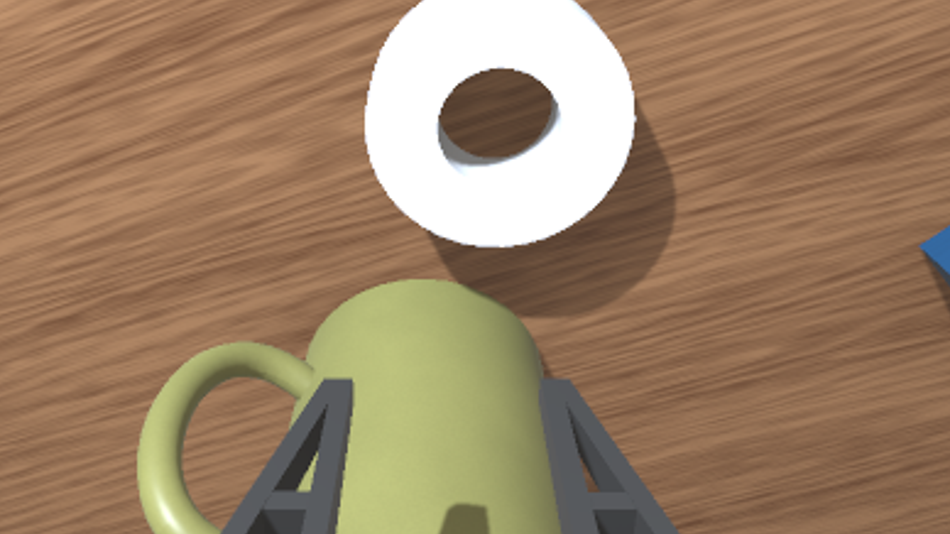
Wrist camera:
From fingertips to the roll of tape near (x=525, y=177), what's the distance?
0.09m
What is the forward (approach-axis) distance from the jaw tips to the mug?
0.02m
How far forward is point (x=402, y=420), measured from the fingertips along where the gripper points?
0.05m
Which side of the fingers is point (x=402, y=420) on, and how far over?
0.01m to the left
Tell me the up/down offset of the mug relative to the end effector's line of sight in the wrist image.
0.04m down
